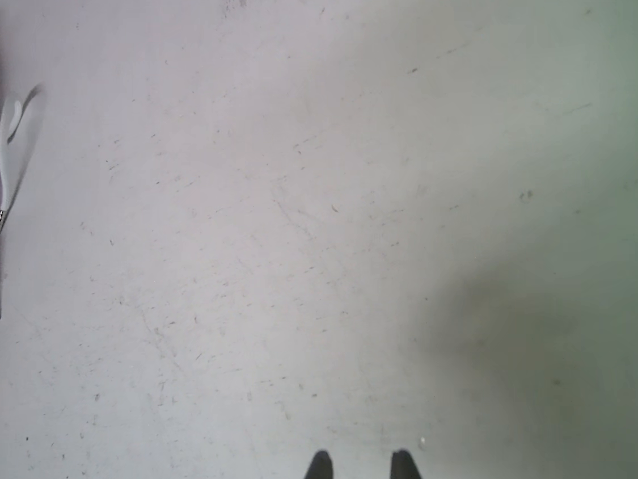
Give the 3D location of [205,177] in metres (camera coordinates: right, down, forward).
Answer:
(-0.055, -0.028, 0.200)

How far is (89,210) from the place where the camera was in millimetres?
250

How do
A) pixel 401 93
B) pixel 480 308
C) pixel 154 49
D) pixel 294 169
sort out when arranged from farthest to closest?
pixel 154 49 > pixel 294 169 > pixel 401 93 > pixel 480 308

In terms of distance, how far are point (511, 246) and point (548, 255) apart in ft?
0.04

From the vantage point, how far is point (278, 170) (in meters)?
0.17

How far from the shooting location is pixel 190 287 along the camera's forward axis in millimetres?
193

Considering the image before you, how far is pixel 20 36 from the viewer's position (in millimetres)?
338

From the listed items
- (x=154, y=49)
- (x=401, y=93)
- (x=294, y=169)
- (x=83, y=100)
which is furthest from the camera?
(x=83, y=100)

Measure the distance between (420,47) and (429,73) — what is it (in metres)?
0.01

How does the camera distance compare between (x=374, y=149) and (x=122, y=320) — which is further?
(x=122, y=320)

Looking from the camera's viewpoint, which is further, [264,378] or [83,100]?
[83,100]

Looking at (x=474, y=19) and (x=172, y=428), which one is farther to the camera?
(x=172, y=428)

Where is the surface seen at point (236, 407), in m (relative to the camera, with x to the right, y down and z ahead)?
(-0.035, 0.068, 0.167)

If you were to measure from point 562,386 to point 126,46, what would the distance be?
0.29m

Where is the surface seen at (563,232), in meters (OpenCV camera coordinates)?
(0.076, -0.002, 0.110)

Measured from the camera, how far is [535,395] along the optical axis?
108 mm

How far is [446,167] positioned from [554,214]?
0.04 metres

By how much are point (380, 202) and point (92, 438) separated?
0.642ft

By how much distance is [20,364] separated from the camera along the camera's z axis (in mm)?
265

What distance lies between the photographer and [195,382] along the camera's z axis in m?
0.18

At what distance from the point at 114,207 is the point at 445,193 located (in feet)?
0.63

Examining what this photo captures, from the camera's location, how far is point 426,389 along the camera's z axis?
12.5 cm

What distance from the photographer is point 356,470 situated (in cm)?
13.4
